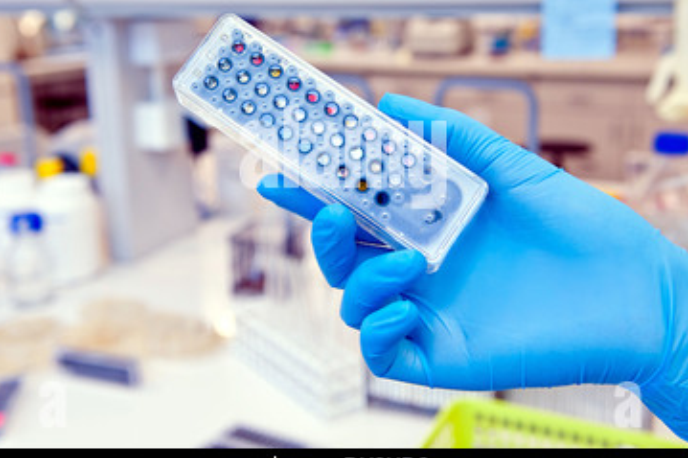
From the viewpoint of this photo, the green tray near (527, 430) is 59.9 centimetres away.
